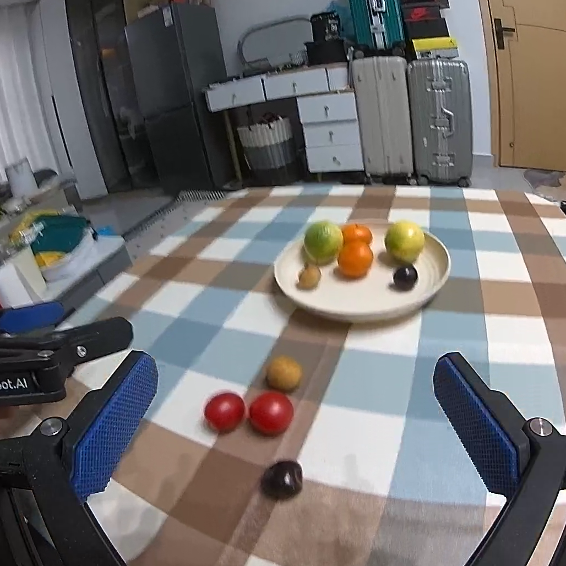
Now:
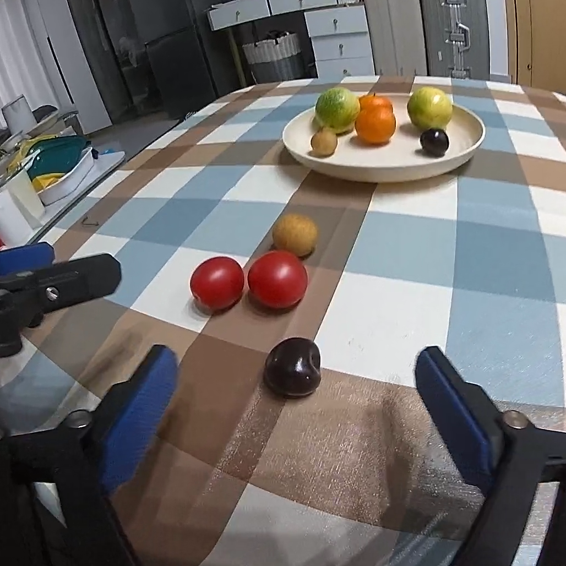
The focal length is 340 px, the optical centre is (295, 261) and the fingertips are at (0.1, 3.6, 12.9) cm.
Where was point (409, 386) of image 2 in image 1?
[367, 492]
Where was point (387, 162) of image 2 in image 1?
[362, 303]
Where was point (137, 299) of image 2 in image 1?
[157, 413]
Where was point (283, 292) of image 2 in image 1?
[275, 423]
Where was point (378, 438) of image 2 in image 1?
[345, 528]
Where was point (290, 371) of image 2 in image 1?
[281, 483]
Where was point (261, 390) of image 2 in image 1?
[259, 492]
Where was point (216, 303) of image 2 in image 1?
[223, 427]
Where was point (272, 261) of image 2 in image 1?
[267, 400]
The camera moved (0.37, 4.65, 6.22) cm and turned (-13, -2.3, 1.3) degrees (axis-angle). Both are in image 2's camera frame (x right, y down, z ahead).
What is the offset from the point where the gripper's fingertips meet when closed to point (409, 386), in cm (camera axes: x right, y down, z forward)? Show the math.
In image 1: (367, 492)
Lens distortion: too large to triangulate
Estimated depth ~ 14.5 cm
Right of the camera ~ 5.3 cm
Down from the camera ~ 5.8 cm
Offset = (right, down, depth) - fingertips = (5.3, 5.8, 14.5) - (0.1, 3.6, 12.9) = (5.2, 2.2, 1.6) cm
Between the fingers? no
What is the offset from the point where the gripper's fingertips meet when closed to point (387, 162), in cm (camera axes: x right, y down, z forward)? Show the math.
In image 1: (362, 303)
Lens distortion: too large to triangulate
Estimated depth ~ 29.4 cm
Right of the camera ~ 8.5 cm
Down from the camera ~ -9.1 cm
Offset = (right, down, depth) - fingertips = (8.5, -9.1, 29.4) - (0.1, 3.6, 12.9) = (8.4, -12.7, 16.5) cm
Between the fingers? no
